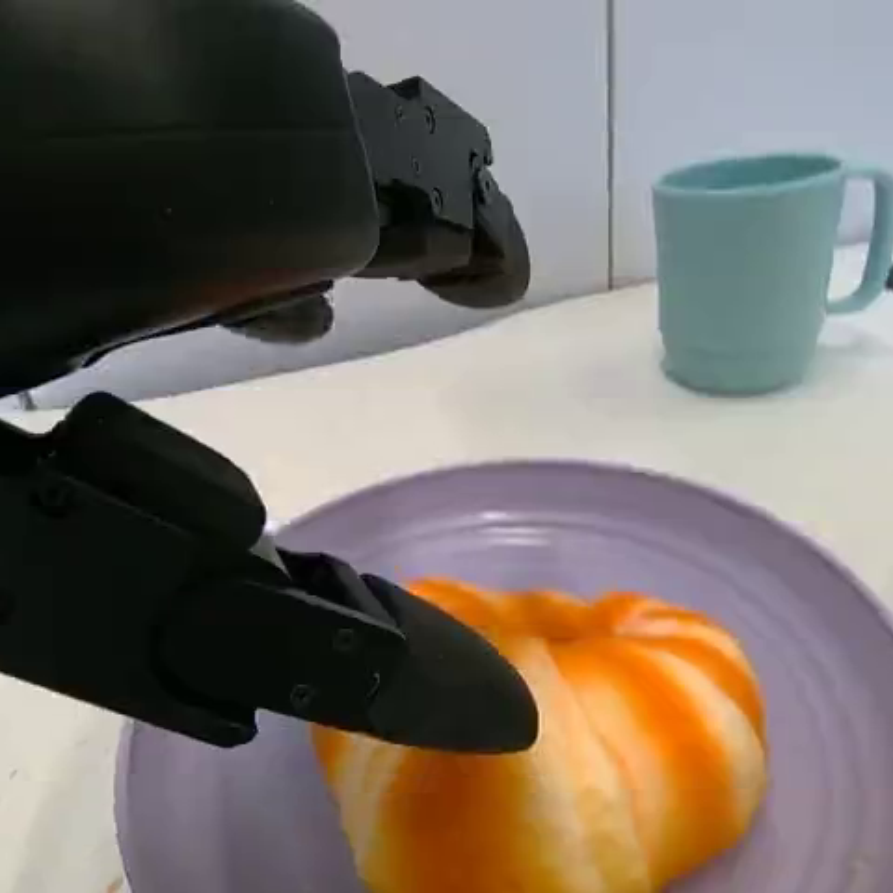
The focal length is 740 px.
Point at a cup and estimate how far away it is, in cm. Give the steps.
Location: (745, 224)
Edges: (659, 280), (890, 266)
Size in pixels = √((890 - 659)² + (280 - 266)²) = 231 px
True size ≈ 9.8 cm
Depth = focal length · true size / size in pixels = 740 · 9.8 / 231 = 31.4 cm
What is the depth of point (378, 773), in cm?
15.0
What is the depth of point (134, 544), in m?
0.084
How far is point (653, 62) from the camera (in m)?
0.408
